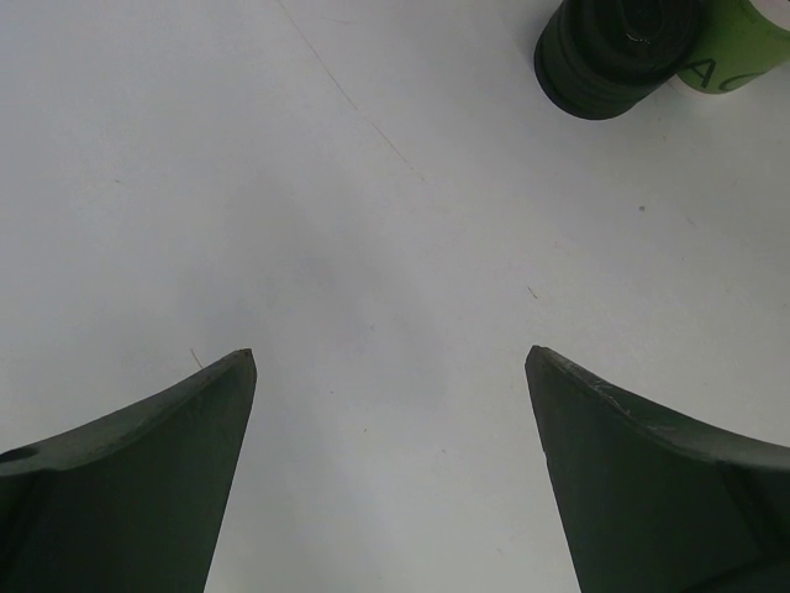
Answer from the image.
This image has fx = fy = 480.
Question: If you push the black lid located at (605,52) sideways from its left side, as seen from the camera, does it move away from the gripper or toward the gripper?
a: away from the gripper b: toward the gripper
Answer: a

Question: Putting the green cup located at (744,40) and the black lid located at (605,52) in a lunchbox without changing their sideways order in the image, on which side does the green cup located at (744,40) end up: right or left?
a: left b: right
Answer: b

Question: Taking the green cup located at (744,40) as zero, is the gripper's sideways error toward the camera's right or left?
a: left b: right
Answer: a

